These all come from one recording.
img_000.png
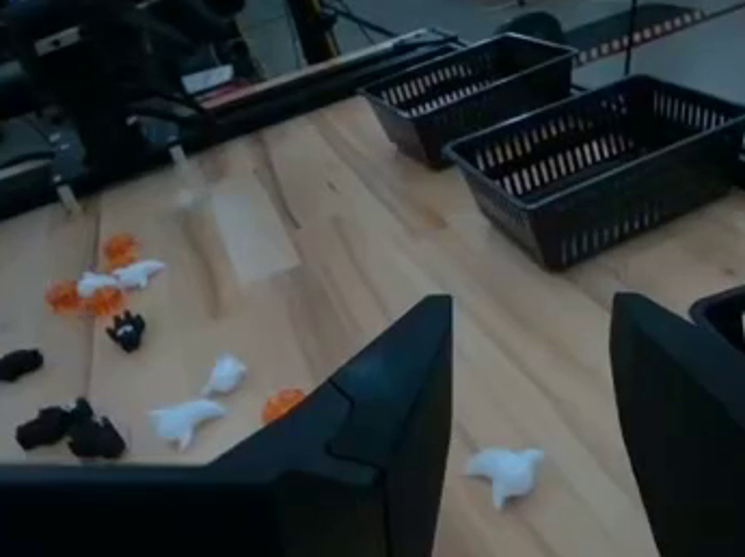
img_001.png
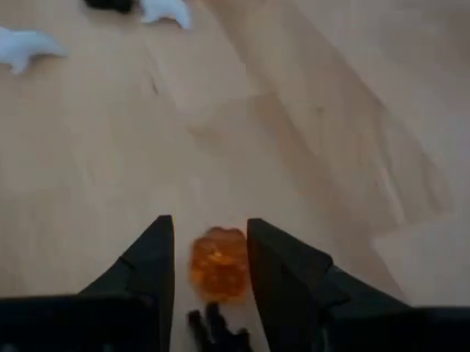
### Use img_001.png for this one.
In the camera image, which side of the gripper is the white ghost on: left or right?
Left

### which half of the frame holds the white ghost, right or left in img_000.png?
Right

